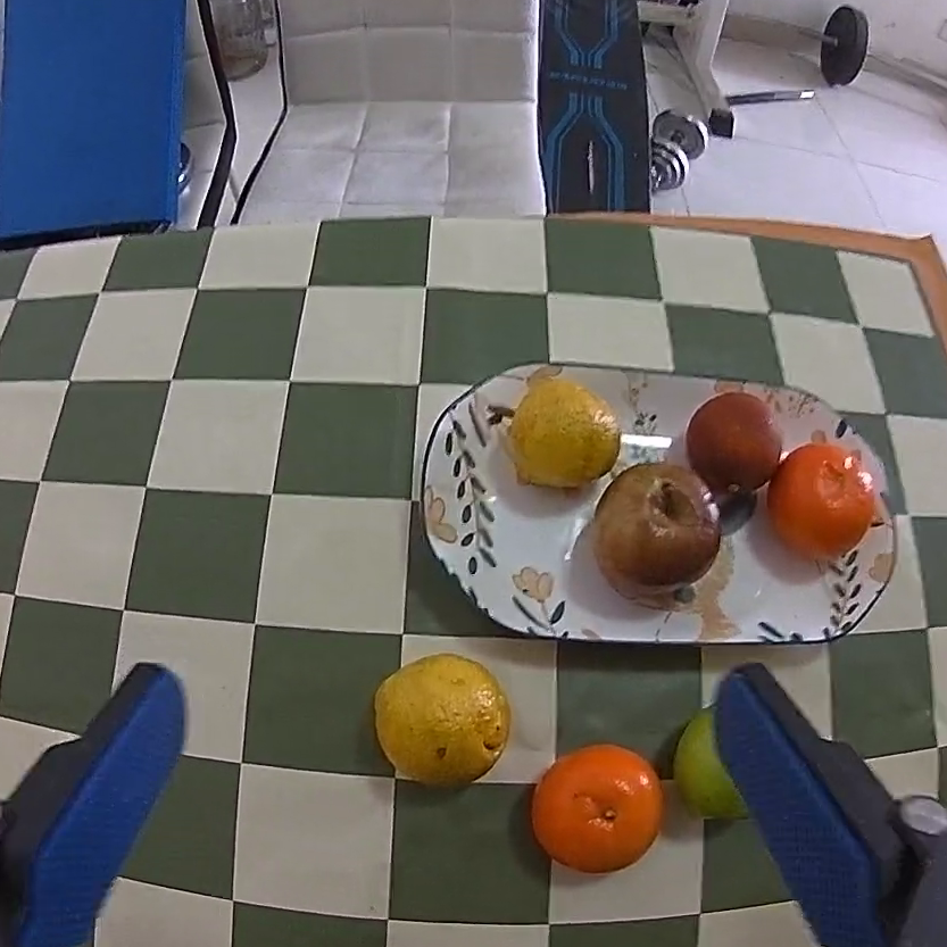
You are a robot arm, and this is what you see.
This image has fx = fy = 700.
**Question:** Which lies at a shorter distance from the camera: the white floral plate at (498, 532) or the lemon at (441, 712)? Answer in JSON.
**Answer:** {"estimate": "lemon"}

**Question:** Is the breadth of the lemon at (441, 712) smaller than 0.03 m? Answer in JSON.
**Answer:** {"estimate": false}

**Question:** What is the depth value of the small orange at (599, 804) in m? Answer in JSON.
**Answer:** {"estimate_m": 0.269}

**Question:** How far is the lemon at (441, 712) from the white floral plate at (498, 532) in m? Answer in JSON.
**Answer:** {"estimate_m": 0.113}

